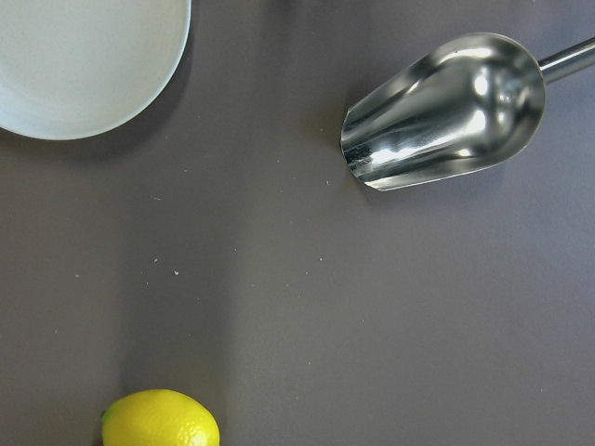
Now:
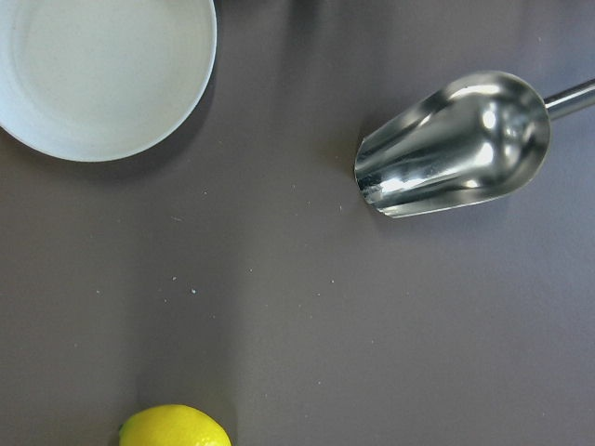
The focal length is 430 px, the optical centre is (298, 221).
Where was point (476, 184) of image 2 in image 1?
[469, 153]
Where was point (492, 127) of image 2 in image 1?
[484, 93]
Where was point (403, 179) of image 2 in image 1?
[393, 150]
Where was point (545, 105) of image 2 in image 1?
[539, 68]
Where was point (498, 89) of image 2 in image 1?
[491, 52]
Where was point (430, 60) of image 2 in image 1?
[419, 25]
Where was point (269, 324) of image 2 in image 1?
[255, 305]
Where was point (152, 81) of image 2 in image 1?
[125, 53]
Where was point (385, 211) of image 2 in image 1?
[373, 184]
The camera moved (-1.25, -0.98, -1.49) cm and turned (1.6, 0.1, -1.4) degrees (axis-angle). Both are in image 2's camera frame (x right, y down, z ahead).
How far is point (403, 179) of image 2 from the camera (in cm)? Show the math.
Same point in image 1: (393, 150)
Lens distortion: small
Corrected for the turn = (393, 150) rotated by (-1.6, -0.1, 1.4) degrees = (393, 165)
Disparity in y = 165 - 179 = -14 px
Pixels from centre = 165 - 221 = -56 px
Depth = (focal length × move down - pixels from centre × move ahead) / disparity = (430 × (-0.98) - (-56) × (-1.49)) / (-14) = (-421.4 - 83.44) / (-14) = -504.84 / (-14) = 36.1 cm
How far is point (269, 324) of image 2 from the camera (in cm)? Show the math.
Same point in image 1: (255, 305)
Lens distortion: small
Corrected for the turn = (255, 305) rotated by (-1.6, -0.1, 1.4) degrees = (252, 316)
Disparity in x = 252 - 269 = -17 px
Pixels from centre = 252 - 298 = -46 px
Depth = (focal length × move right - pixels from centre × move ahead) / disparity = (430 × (-1.25) - (-46) × (-1.49)) / (-17) = (-537.5 - 68.54) / (-17) = -606.04 / (-17) = 35.6 cm
